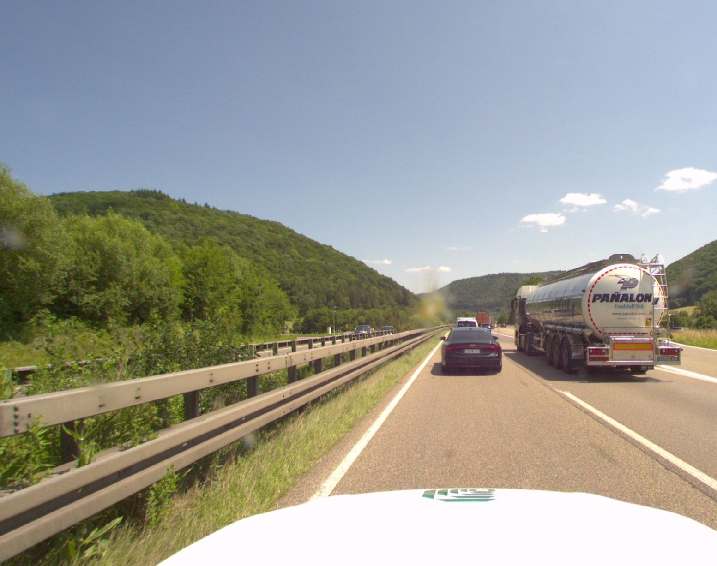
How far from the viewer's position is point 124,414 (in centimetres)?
377

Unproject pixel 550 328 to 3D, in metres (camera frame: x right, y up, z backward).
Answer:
(7.47, -1.71, -16.14)

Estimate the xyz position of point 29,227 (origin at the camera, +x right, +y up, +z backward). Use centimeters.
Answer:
(-1754, 284, -2968)

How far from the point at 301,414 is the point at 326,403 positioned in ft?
3.89

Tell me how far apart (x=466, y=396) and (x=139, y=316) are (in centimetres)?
4004

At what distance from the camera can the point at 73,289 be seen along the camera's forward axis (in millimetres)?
35086

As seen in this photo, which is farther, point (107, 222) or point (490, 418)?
point (107, 222)

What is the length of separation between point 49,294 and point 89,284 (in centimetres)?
471

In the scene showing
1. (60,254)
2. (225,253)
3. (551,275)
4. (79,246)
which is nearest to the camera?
(551,275)

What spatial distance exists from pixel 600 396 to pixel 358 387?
4.96 meters

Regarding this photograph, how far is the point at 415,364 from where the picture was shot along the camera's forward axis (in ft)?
52.4

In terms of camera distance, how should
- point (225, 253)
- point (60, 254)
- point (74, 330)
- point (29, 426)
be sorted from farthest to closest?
point (225, 253) > point (74, 330) > point (60, 254) > point (29, 426)

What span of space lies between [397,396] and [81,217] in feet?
131

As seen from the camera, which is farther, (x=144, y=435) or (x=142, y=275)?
(x=142, y=275)

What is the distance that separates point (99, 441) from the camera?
350 centimetres

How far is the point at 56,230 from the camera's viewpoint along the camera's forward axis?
30.9 metres

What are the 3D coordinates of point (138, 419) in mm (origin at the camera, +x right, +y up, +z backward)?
(-1553, -1004, -3651)

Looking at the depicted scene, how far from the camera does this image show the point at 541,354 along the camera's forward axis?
19.2 meters

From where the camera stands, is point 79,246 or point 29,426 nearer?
point 29,426

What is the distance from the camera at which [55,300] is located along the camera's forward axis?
36.4 meters

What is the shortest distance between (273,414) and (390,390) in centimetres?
501

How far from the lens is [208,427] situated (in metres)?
4.21

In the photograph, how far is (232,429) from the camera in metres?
4.52
